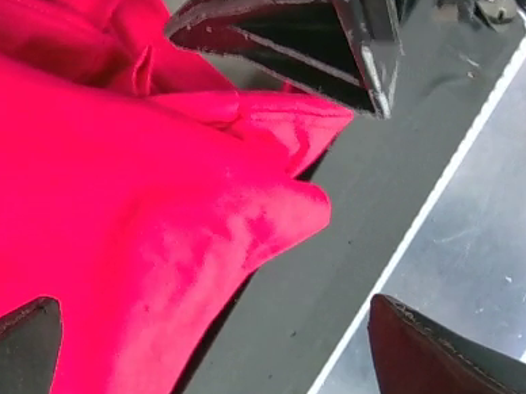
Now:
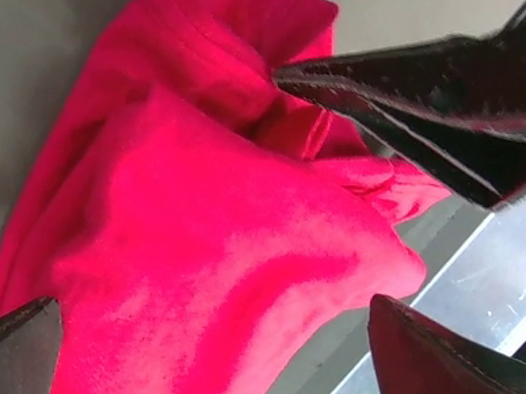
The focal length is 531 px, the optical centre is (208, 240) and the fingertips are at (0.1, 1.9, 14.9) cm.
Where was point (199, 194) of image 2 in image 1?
[34, 131]
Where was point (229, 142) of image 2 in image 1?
[56, 85]
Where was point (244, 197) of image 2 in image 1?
[84, 134]
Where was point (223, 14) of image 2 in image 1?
out of view
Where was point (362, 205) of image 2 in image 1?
[222, 136]
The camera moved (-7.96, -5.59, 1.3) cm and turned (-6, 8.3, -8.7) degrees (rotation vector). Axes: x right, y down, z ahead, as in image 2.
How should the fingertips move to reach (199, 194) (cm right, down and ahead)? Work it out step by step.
Match in image 1: (34, 131)
Lens distortion: small
Corrected for the turn = (34, 131) rotated by (6, -8.3, 8.7) degrees = (-38, 29)
Shift in x = -38 - 199 = -237 px
Pixels from centre = -38 - 208 = -246 px
Depth = (focal length * move right - pixels from centre * move ahead) / shift = (531 * (-7.96) - (-246) * 1.3) / (-237) = (-4226.76 - (-319.8)) / (-237) = -3906.96 / (-237) = 16.5 cm
Right of the camera = (x - centre x) * depth / focal length = (199 - 208) * 16.5 / 531 = -0.3 cm
Down from the camera = (y - centre y) * depth / focal length = (194 - 240) * 16.5 / 531 = -1.4 cm
Offset = (right, down, depth) - fingertips = (-0.3, -1.4, 16.5) - (0.1, 1.9, 14.9) = (-0.4, -3.3, 1.6) cm
Would closing now pinch that exact spot? no
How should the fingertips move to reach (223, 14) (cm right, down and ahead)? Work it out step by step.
Match in image 1: out of view, so can't triangulate
Depth by eye ≈ 15.8 cm
Right of the camera = (x - centre x) * depth / focal length = (223 - 208) * 15.8 / 531 = 0.4 cm
Down from the camera = (y - centre y) * depth / focal length = (14 - 240) * 15.8 / 531 = -6.7 cm
Offset = (right, down, depth) - fingertips = (0.4, -6.7, 15.8) - (0.1, 1.9, 14.9) = (0.3, -8.6, 0.9) cm
Would closing now pinch that exact spot? no
